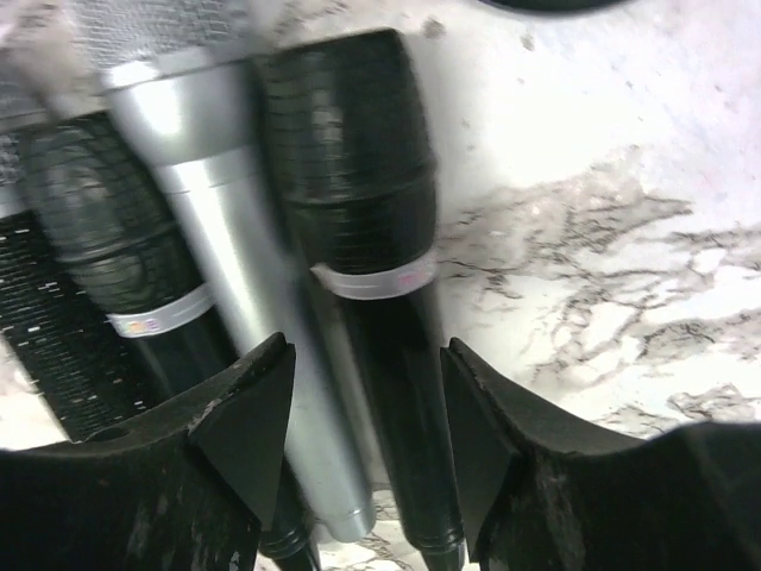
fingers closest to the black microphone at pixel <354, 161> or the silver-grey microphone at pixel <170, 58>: the black microphone
